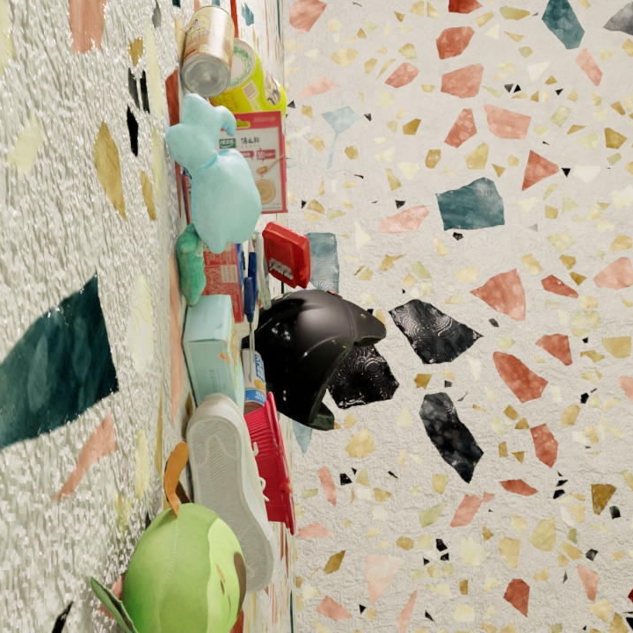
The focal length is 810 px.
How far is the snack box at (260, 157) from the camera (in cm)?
103.1
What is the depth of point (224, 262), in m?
0.95
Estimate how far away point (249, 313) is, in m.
1.03
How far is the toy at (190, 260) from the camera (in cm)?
88.4
